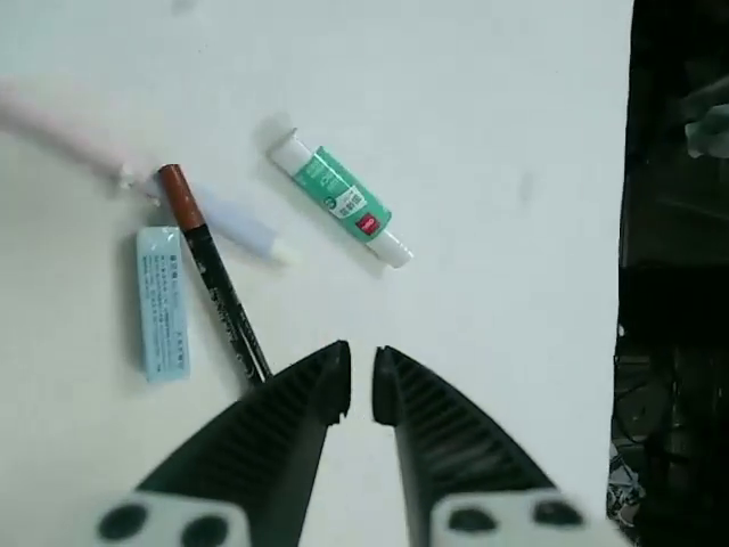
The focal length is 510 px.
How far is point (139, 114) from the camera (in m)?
0.22
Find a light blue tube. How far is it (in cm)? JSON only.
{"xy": [163, 301], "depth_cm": 21.5}
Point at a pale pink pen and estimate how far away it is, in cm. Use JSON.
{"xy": [63, 124], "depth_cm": 20.3}
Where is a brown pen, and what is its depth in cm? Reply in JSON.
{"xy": [213, 275], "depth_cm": 22.2}
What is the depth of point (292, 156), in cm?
24.8
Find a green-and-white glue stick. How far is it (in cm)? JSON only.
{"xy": [340, 205], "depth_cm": 25.5}
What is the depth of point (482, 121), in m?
0.32
